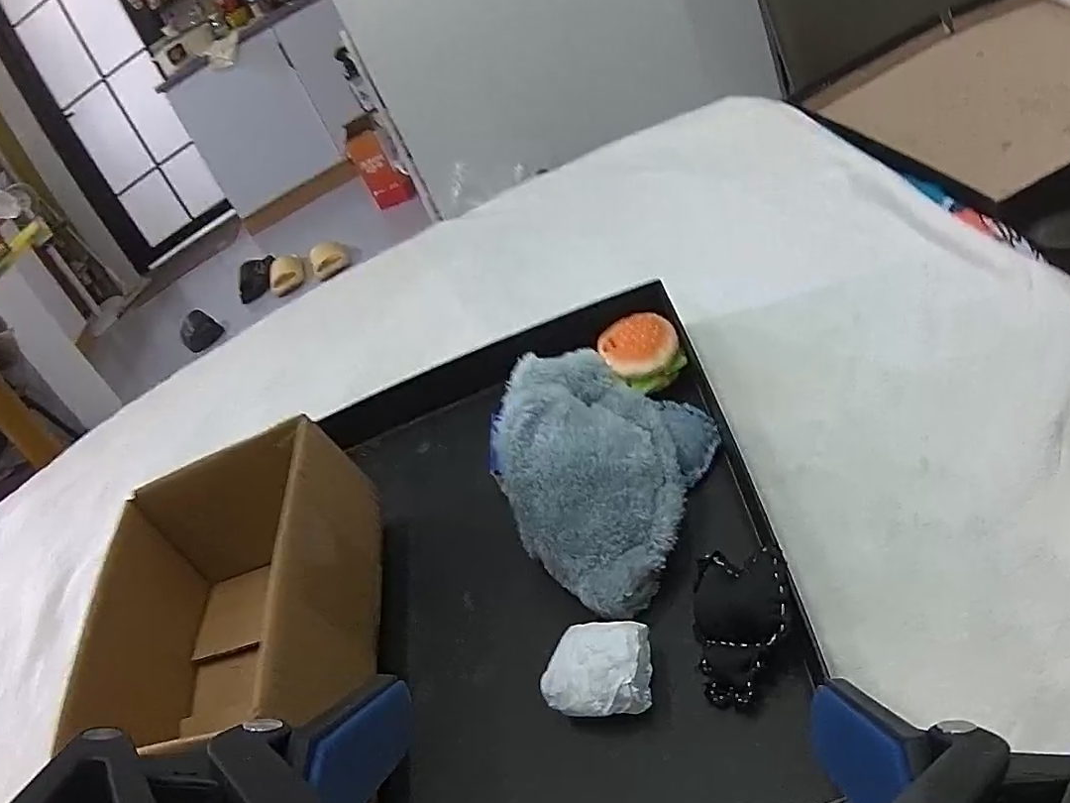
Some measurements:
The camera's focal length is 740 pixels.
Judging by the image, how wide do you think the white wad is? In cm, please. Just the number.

4.8

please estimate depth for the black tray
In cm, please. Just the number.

44.3

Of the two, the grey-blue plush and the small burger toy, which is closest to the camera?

grey-blue plush

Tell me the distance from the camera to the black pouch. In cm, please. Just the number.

30.8

